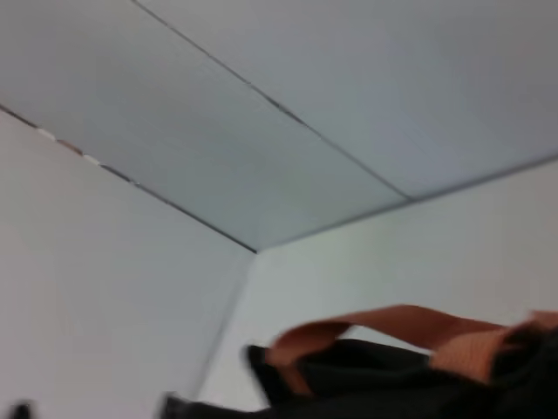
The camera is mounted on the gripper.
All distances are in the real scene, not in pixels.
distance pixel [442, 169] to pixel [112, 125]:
43.3 cm
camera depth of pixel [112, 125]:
71.2 cm
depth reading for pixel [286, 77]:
49.9 cm
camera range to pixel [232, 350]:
83.2 cm
